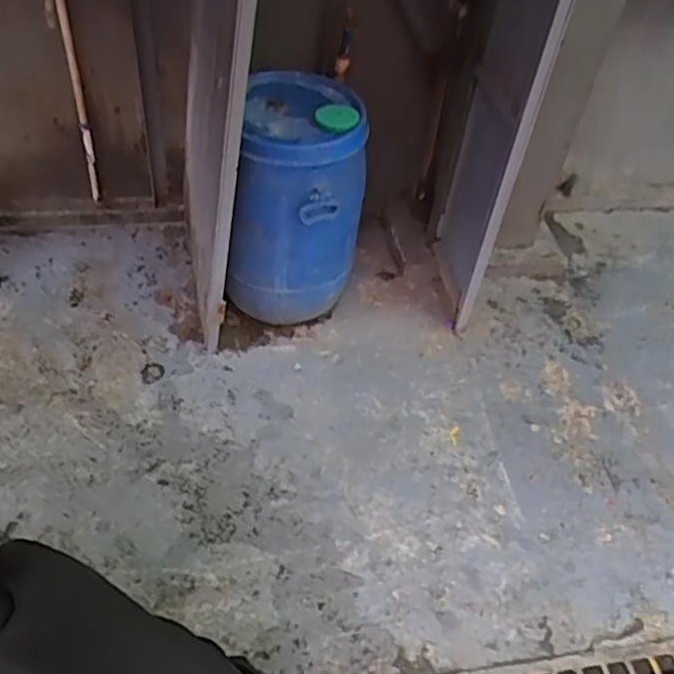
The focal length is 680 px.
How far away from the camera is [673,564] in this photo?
4.811ft

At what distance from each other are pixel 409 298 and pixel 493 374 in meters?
0.33

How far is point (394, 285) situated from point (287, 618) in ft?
3.18

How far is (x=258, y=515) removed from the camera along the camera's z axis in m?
1.44

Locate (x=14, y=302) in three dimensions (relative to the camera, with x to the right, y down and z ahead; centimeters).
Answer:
(-86.1, -9.2, 180.3)

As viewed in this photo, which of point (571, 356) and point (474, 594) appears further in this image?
point (571, 356)

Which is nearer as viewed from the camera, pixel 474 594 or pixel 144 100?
pixel 474 594

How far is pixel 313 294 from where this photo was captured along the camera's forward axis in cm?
169.4

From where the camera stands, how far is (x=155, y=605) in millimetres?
1294

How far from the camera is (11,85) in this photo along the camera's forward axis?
174.7cm

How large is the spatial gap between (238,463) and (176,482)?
0.465 feet

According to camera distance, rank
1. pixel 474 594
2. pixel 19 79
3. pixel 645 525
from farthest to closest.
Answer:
pixel 19 79, pixel 645 525, pixel 474 594

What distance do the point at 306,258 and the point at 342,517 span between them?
0.60 meters

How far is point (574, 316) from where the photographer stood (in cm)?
198.5

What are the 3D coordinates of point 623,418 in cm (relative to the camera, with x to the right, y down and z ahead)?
(73.5, 21.0, 174.0)

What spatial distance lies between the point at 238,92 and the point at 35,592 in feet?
3.04

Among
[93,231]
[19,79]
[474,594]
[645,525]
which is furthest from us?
[93,231]

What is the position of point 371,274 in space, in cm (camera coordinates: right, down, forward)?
(10.6, -19.1, 206.5)

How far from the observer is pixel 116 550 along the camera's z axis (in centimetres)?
136.7

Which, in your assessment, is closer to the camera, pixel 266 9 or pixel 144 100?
pixel 144 100

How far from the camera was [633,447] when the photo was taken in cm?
167.1

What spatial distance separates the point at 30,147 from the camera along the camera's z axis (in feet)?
6.15

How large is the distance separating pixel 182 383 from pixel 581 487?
98.5 centimetres
